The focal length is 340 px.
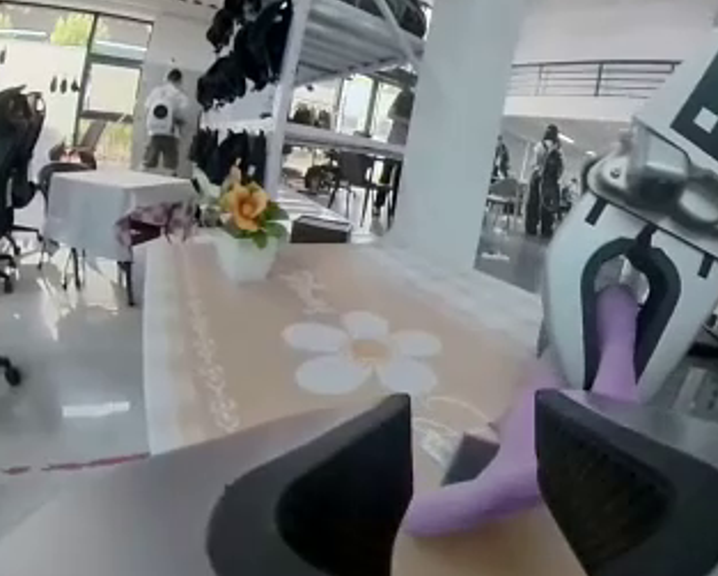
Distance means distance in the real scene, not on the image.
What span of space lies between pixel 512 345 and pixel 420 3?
133.6 centimetres

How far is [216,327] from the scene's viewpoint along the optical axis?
40.6cm

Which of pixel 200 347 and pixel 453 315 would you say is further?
pixel 453 315

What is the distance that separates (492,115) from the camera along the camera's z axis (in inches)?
39.67

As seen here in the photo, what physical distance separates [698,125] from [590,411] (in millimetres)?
135

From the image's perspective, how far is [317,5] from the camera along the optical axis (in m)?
0.930

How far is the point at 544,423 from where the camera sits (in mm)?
86

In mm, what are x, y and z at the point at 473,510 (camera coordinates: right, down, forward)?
(47, 108, 149)

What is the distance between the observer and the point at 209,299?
466 millimetres

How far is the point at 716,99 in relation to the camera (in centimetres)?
8.2

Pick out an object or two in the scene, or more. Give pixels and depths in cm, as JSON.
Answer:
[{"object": "beige flowered tablecloth", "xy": [322, 327], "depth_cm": 43.3}]

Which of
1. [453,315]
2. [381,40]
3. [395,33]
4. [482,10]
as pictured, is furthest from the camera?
[381,40]

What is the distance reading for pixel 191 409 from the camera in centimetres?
28.0

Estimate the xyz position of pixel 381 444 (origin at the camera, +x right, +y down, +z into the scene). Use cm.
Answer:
(0.5, 4.2, 9.4)

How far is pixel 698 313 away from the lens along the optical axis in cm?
12.0

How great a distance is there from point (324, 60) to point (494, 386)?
6.039 feet

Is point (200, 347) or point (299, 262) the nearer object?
point (200, 347)

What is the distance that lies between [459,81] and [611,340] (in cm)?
104.7
